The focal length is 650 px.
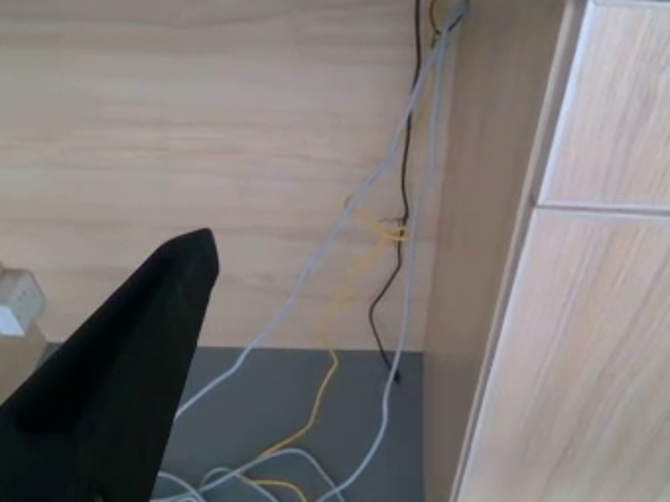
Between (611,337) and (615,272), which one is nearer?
(615,272)

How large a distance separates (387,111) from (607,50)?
0.615 m

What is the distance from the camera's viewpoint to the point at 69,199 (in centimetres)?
108.4

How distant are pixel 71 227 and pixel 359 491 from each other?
631 mm

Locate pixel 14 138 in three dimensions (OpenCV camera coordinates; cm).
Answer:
(-44.5, -15.6, 101.4)

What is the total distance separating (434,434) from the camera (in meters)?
0.918

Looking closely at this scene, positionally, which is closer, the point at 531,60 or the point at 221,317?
the point at 531,60

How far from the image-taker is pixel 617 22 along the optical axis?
29.2cm

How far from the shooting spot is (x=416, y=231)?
1.039 meters

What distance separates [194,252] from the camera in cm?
12.3

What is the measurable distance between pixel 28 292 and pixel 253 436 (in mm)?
446

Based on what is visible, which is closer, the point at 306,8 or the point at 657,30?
the point at 657,30

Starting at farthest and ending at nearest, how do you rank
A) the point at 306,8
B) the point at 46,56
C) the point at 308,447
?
the point at 308,447 > the point at 46,56 > the point at 306,8

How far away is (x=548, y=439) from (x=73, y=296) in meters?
0.943

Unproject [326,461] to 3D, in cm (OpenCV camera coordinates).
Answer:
(-1.2, 35.9, 112.2)

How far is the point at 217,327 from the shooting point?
1.276 metres

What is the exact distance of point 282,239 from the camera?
1096 millimetres

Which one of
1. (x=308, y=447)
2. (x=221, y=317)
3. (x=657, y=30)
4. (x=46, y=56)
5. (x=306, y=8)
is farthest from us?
(x=221, y=317)

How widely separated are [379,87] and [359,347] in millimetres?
557

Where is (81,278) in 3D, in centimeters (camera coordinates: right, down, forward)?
(-42.9, 5.1, 121.1)

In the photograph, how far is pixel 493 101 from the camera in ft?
1.656

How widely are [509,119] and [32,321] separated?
1.088 meters

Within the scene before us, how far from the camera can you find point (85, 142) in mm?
1003
